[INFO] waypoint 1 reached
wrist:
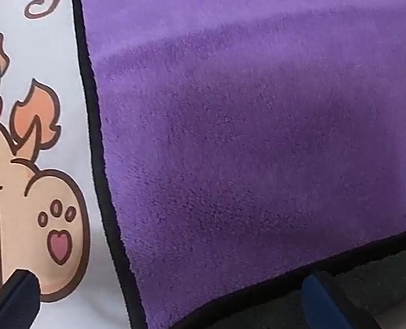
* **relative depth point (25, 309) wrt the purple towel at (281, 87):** -72 mm
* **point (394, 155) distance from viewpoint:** 152 mm
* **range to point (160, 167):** 151 mm
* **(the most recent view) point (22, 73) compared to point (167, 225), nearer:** Point (167, 225)
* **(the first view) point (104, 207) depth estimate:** 146 mm
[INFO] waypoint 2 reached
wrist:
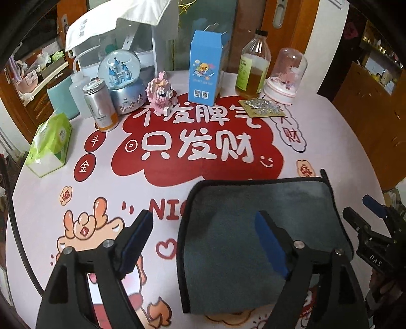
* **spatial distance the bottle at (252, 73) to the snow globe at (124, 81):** 298 mm
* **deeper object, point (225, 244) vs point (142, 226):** Point (225, 244)
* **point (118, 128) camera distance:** 296 mm
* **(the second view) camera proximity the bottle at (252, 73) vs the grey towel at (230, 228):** The grey towel
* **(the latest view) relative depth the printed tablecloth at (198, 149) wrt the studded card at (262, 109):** -73 mm
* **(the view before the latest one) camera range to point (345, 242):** 138 mm
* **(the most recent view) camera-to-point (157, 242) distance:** 190 mm
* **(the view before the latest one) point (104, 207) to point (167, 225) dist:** 30 mm
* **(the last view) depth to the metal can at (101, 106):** 241 mm
